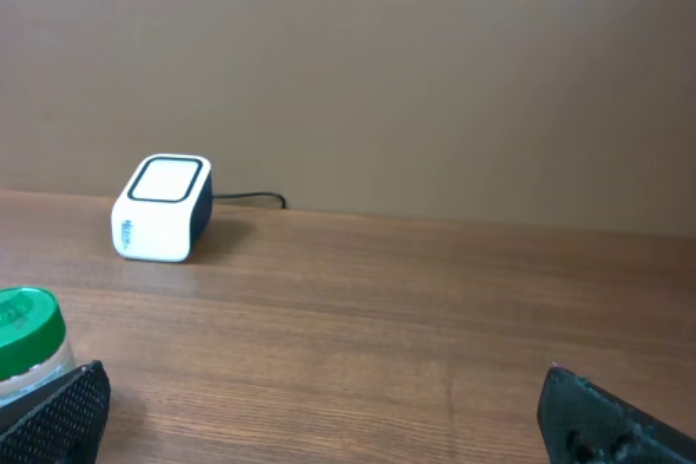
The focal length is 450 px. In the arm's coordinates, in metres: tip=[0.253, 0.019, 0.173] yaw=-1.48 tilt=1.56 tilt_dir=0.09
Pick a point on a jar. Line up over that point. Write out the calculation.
Jar: at (3, 349)
Going straight down, the gripper lands: below the picture
Error right in the picture ≈ -0.177 m
Error up in the picture ≈ 0.125 m
Picture right, in the arm's axes = (cos(yaw), sin(yaw)) = (cos(-1.48), sin(-1.48)) = (0.091, -0.996)
Picture up, in the arm's axes = (-sin(yaw), cos(yaw)) = (0.996, 0.091)
Move = error right * picture right + error up * picture up = -0.177 * (0.091, -0.996) + 0.125 * (0.996, 0.091) = (0.108, 0.188) m
Target = tip + move = (0.253, 0.019) + (0.108, 0.188) = (0.361, 0.207) m
Length of the move = sqrt(0.108^2 + 0.188^2) = 0.217 m
Lined up to begin with (within 0.02 m)? 0.217 >= 0.02, so no
